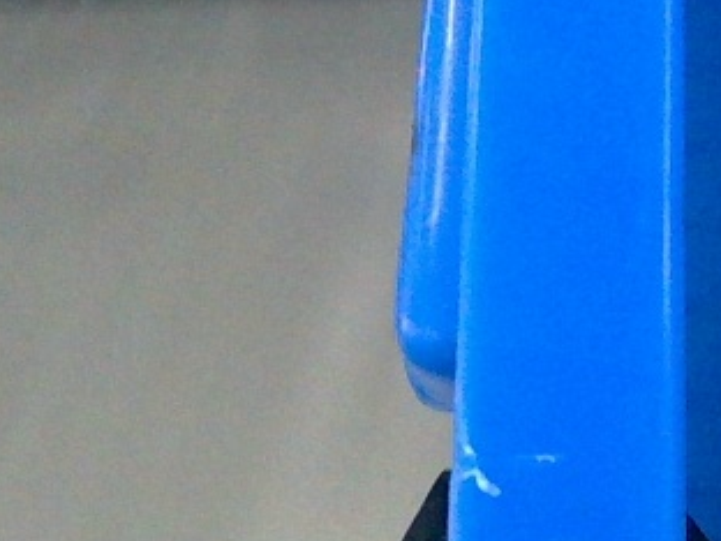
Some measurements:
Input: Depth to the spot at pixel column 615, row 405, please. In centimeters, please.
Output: About 6.3 centimeters.
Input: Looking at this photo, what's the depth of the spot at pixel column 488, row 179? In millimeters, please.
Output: Depth: 68 millimeters.
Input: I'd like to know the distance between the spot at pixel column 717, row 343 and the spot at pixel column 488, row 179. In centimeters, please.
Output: 16.3 centimeters or so.
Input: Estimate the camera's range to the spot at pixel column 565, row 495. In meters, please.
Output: The depth is 0.062 meters.
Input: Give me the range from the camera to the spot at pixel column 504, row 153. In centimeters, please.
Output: Approximately 6.8 centimeters.
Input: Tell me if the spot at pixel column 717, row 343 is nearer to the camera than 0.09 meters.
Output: No
